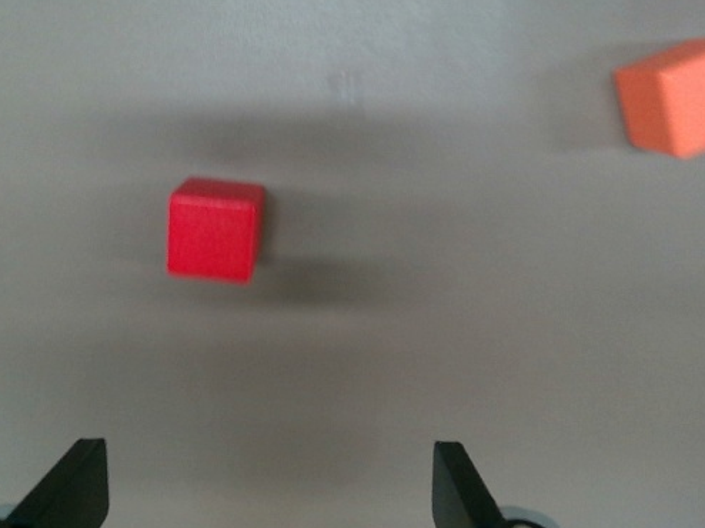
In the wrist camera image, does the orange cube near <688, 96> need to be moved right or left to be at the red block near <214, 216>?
Left.
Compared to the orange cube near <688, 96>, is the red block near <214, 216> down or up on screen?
Down.
